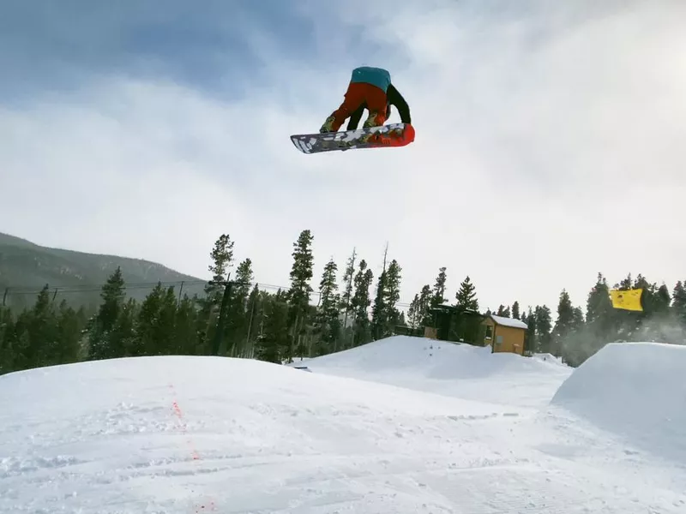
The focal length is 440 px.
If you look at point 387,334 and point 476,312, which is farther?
point 387,334

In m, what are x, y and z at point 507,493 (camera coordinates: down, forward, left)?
(2.90, 5.38, -2.01)

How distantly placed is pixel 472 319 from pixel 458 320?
2114mm

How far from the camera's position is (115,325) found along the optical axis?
44.0 meters

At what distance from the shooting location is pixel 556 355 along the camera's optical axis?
71.9 meters

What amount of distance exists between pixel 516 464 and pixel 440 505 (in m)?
2.29

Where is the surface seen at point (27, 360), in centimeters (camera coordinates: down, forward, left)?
(1090, 4647, 3335)

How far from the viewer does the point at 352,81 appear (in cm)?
675

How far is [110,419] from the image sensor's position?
21.6 feet

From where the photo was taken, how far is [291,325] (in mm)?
41719

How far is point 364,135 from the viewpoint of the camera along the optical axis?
23.2ft

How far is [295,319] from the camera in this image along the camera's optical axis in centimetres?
4122

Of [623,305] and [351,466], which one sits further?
[623,305]

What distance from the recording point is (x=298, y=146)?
7734mm

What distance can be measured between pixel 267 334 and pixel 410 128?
3414cm

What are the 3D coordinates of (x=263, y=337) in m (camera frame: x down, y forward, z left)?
(7.04, 38.66, 6.96)

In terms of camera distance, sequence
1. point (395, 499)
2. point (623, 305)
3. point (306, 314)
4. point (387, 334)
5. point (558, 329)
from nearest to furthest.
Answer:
1. point (395, 499)
2. point (623, 305)
3. point (306, 314)
4. point (387, 334)
5. point (558, 329)

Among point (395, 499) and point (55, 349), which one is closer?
point (395, 499)

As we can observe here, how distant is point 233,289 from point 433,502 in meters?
42.4

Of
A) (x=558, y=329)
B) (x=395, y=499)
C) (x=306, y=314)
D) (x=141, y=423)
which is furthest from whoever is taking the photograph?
(x=558, y=329)

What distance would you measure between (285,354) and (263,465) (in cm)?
4120

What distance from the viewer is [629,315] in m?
57.3

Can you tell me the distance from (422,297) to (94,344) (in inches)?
1895
